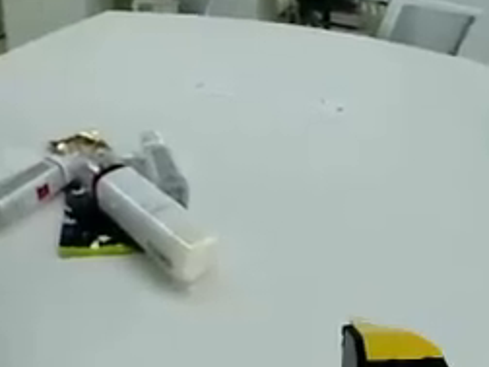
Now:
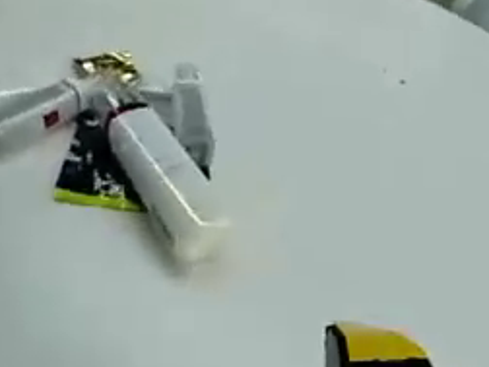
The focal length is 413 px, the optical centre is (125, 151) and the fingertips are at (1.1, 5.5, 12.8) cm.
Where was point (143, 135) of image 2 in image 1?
[127, 188]
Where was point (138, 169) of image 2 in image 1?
[128, 217]
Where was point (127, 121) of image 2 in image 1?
[110, 180]
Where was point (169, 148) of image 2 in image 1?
[152, 194]
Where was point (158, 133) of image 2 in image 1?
[140, 184]
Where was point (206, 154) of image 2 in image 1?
[183, 194]
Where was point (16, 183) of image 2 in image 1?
[21, 249]
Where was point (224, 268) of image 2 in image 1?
[220, 285]
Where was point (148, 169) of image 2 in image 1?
[137, 214]
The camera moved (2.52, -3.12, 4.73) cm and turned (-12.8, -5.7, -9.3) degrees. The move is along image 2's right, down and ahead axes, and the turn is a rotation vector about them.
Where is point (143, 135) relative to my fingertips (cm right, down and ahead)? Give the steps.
Match in image 1: (127, 188)
Lens distortion: small
Without the rotation = (127, 188) rotated by (12.8, 5.7, 9.3) degrees = (170, 99)
Disparity in y = 99 - 135 = -36 px
Pixels from centre = 99 - 151 = -52 px
Depth = (focal length * move down - pixels from centre * move ahead) / disparity = (413 * (-3.12) - (-52) * 4.73) / (-36) = (-1288.56 - (-245.96)) / (-36) = -1042.6 / (-36) = 29.0 cm
Right of the camera = (x - centre x) * depth / focal length = (143 - 125) * 29.0 / 413 = 1.3 cm
Down from the camera = (y - centre y) * depth / focal length = (135 - 151) * 29.0 / 413 = -1.1 cm
From the fingertips = (right, down, depth) - fingertips = (1.3, -1.1, 29.0) - (1.1, 5.5, 12.8) = (0.2, -6.6, 16.2) cm
Is that point where the fingertips would close? no
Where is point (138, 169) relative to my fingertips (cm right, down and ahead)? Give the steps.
Match in image 1: (128, 217)
Lens distortion: small
Without the rotation = (128, 217) rotated by (12.8, 5.7, 9.3) degrees = (166, 128)
Disparity in y = 128 - 169 = -41 px
Pixels from centre = 128 - 151 = -23 px
Depth = (focal length * move down - pixels from centre * move ahead) / disparity = (413 * (-3.12) - (-23) * 4.73) / (-41) = (-1288.56 - (-108.79)) / (-41) = -1179.77 / (-41) = 28.8 cm
Right of the camera = (x - centre x) * depth / focal length = (138 - 125) * 28.8 / 413 = 0.9 cm
Down from the camera = (y - centre y) * depth / focal length = (169 - 151) * 28.8 / 413 = 1.3 cm
From the fingertips = (right, down, depth) - fingertips = (0.9, 1.3, 28.8) - (1.1, 5.5, 12.8) = (-0.2, -4.2, 16.0) cm
Is that point where the fingertips would close? no
